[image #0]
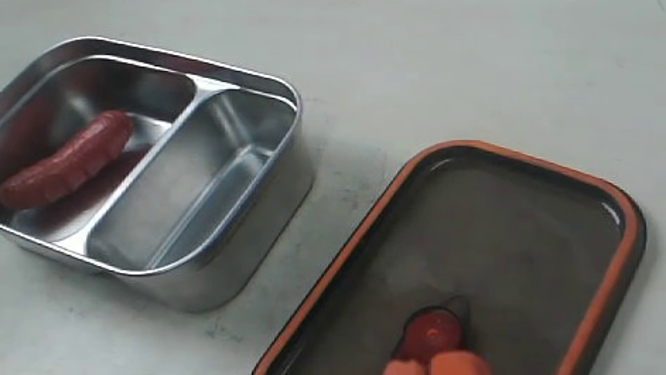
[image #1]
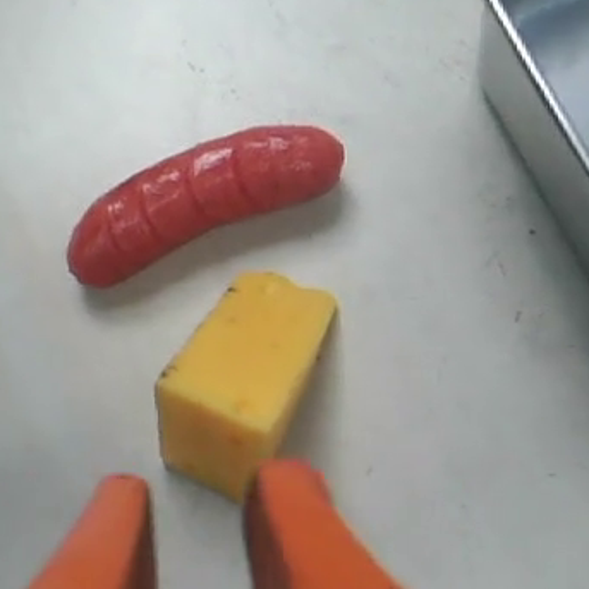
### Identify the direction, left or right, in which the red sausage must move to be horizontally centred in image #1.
right

